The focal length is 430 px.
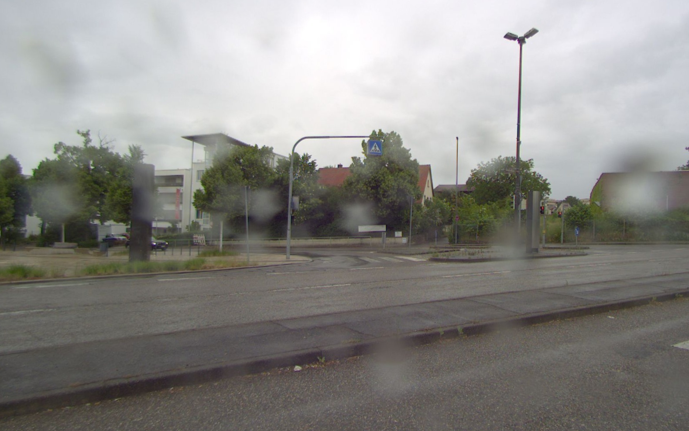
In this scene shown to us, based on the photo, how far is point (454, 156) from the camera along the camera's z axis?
140 feet

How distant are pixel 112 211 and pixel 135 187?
10207 mm

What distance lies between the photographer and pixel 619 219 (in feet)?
130

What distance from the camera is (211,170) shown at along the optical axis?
27502 millimetres

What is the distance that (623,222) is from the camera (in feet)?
127

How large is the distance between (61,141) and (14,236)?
82.3 ft

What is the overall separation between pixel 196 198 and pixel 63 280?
17.4 meters

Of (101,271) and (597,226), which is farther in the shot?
(597,226)

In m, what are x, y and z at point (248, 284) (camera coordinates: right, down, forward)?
(-2.16, 1.50, 9.63)

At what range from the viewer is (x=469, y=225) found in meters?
42.8

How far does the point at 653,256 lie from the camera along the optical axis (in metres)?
18.1

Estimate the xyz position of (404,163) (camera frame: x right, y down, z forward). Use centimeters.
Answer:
(623, -521, 4481)

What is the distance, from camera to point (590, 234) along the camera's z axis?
39.0m

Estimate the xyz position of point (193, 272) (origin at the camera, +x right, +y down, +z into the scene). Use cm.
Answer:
(-430, 156, 1217)

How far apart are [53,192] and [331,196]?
2540cm

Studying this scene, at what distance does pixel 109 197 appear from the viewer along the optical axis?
1211 inches

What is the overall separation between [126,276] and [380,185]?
106ft

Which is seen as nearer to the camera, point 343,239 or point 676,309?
point 676,309

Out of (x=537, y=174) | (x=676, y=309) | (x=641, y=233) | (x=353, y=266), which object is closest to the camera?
(x=676, y=309)

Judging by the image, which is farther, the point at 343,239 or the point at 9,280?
the point at 343,239

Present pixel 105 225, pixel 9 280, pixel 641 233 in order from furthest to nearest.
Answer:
pixel 105 225
pixel 641 233
pixel 9 280

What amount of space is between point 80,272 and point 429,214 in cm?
4360

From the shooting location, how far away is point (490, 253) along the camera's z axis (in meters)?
18.2
